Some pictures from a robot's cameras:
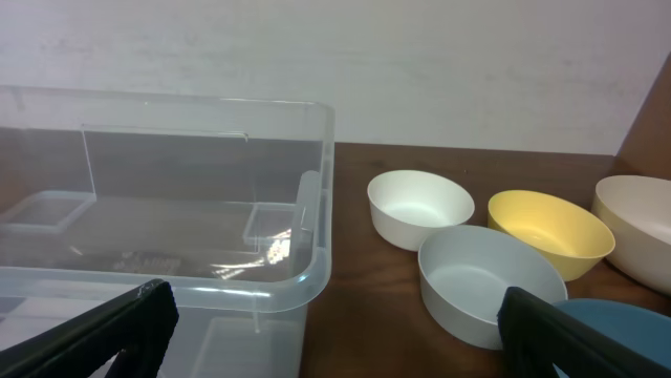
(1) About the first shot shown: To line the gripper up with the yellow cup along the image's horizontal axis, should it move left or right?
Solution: right
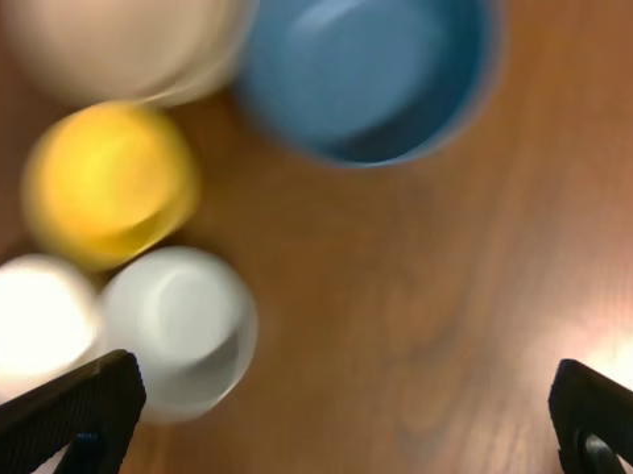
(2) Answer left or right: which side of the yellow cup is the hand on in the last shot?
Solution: right
